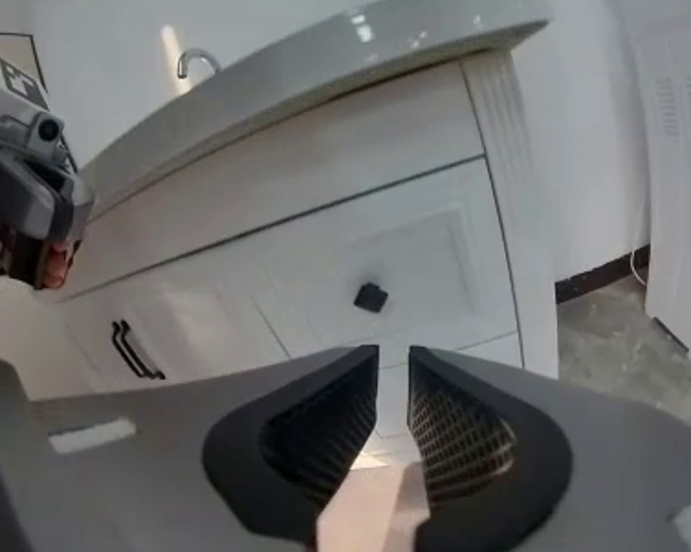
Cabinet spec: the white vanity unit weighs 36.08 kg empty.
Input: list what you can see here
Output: A white cabinet with dark handles and a knob, a countertop, a faucet, black gripper fingers, another device at the left and a bit of grey floor.
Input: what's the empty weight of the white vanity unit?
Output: 36.08 kg
Input: Let me know the depth of the spot at pixel (134, 213). Reply in plain English.
Output: Around 30.9 centimeters.
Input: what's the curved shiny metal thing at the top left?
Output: a faucet
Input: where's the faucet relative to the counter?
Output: The faucet is at the back of the counter, sticking up above it.
